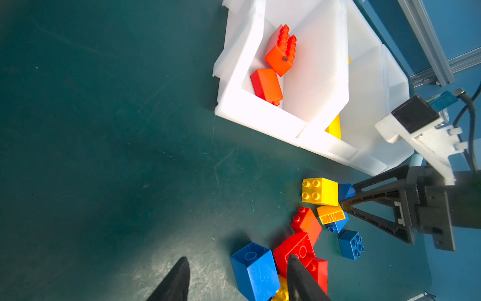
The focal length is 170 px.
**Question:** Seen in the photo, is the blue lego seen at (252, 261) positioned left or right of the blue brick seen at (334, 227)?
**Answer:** Left

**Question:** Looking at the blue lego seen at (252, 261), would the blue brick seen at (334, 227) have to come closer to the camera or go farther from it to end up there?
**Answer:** Closer

